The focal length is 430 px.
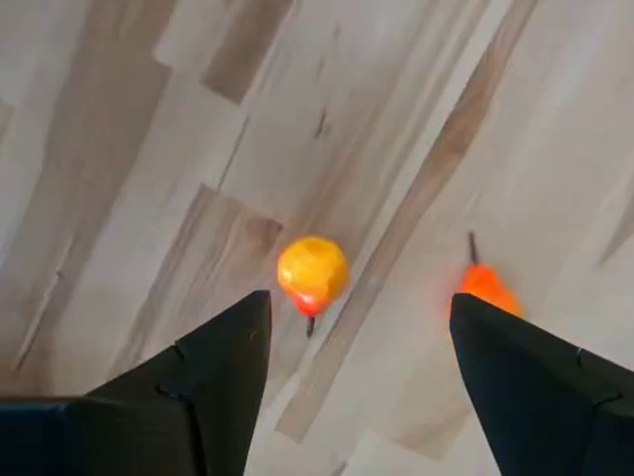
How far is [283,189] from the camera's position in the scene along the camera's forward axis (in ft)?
0.639

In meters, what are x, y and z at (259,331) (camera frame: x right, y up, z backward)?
(-0.012, -0.020, -0.092)

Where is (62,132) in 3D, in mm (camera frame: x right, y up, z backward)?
(-110, 46, -186)

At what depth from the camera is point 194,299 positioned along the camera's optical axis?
201 millimetres

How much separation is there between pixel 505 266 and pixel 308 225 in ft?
0.320

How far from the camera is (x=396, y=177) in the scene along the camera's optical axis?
0.196 meters

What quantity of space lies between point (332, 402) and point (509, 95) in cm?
16.8

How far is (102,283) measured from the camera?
197mm

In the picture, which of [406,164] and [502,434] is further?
[406,164]

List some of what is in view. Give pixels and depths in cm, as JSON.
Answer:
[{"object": "small round orange-yellow fruit", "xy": [313, 270], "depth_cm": 18.0}, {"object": "thin dark stem", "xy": [473, 247], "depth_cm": 20.4}]

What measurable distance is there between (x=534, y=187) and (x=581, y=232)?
3.4 cm

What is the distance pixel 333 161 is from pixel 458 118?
0.060m

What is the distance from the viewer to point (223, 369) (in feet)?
0.230

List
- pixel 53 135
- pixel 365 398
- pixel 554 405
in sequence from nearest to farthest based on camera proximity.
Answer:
pixel 554 405
pixel 53 135
pixel 365 398

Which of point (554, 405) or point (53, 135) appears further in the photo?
point (53, 135)

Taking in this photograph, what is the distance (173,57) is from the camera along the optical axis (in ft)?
0.600

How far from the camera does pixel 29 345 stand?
0.658 feet

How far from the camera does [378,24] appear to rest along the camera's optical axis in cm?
18.5
